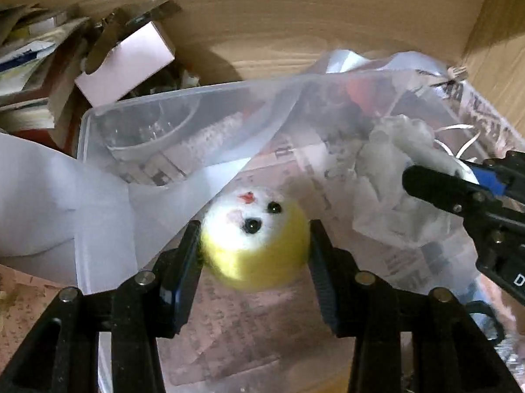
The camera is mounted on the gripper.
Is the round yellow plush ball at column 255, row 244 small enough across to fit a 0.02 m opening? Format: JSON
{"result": false}
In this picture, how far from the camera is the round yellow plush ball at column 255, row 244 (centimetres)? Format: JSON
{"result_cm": 9.0}
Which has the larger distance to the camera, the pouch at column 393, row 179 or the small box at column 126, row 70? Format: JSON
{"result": "small box"}
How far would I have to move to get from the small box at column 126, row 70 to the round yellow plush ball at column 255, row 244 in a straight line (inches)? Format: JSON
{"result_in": 5.8}
